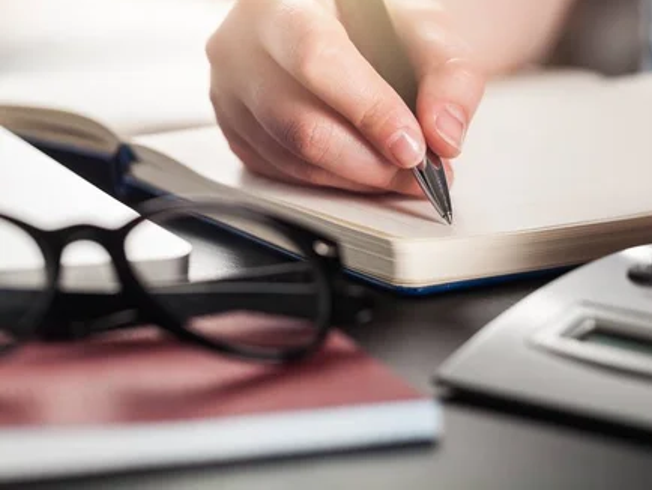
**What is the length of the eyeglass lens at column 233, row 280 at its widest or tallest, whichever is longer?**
2.1 in

